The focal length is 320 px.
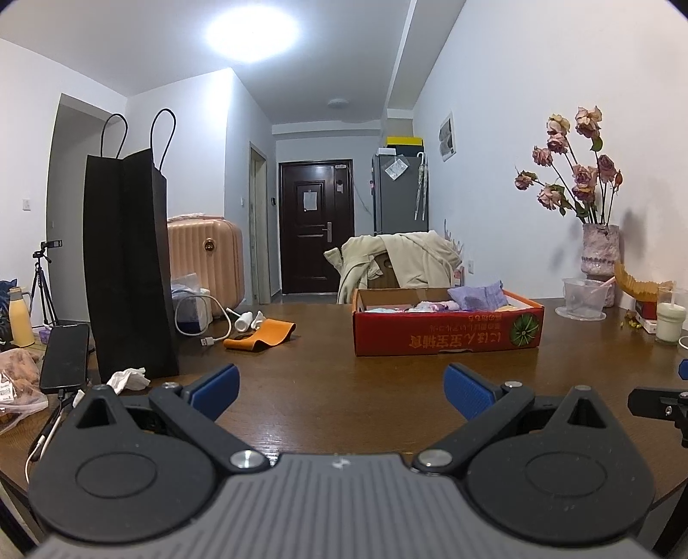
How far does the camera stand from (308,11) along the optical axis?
5.904ft

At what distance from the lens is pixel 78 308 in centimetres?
292.7

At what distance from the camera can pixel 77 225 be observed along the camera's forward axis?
109.14 inches

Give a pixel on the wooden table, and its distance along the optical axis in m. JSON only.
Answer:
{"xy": [327, 379], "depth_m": 0.418}

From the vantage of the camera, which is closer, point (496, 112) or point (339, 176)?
point (496, 112)

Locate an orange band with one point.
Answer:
(262, 336)

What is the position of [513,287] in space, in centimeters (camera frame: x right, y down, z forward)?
(86.4, 0.1, 147.2)

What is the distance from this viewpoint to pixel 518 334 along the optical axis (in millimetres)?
473

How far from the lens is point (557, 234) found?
105.4 centimetres

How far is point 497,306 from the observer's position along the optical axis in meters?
0.624

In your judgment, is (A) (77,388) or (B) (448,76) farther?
(B) (448,76)

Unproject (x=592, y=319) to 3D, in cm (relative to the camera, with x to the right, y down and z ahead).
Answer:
(59.5, 7.9, 59.3)

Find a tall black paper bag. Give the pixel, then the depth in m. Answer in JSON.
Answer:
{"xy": [127, 262], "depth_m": 0.362}

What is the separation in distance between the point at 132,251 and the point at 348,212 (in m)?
4.725

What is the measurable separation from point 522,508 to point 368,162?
5141 millimetres

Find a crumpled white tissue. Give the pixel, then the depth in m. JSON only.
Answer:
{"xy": [127, 379], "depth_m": 0.321}

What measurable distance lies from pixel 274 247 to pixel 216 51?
306.3 centimetres

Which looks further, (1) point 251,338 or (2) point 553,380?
(1) point 251,338

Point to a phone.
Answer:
(64, 357)

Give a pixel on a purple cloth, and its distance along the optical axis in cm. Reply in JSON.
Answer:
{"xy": [477, 296], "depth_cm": 63.6}

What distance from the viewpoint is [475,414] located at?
104 mm

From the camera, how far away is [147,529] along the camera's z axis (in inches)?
1.29

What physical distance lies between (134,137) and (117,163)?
3333 millimetres
